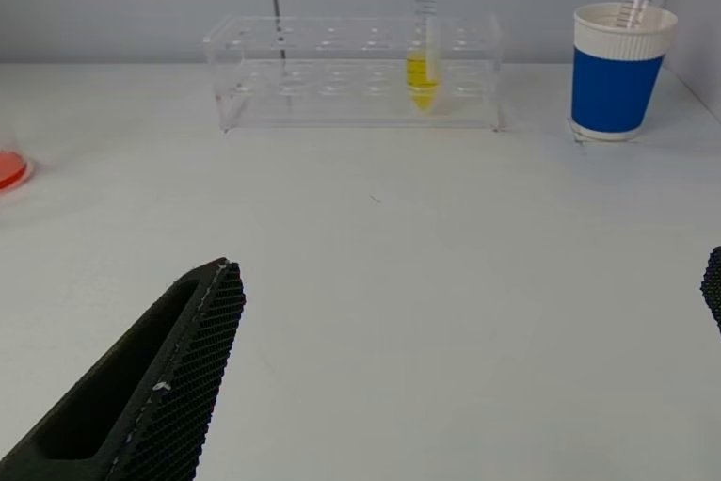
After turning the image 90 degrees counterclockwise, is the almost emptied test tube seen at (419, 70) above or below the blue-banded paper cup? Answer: below
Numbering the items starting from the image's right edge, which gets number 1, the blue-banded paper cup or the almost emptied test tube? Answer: the blue-banded paper cup
